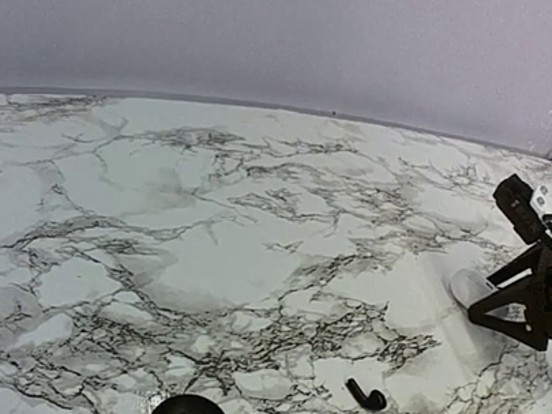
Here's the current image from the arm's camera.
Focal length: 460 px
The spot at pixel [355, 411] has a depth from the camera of 0.291m.
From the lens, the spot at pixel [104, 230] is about 0.334m away.
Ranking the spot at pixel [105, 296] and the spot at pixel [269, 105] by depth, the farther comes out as the spot at pixel [269, 105].
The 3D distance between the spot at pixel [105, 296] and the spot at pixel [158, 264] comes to 0.049m.
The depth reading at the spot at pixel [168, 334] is 0.290m.
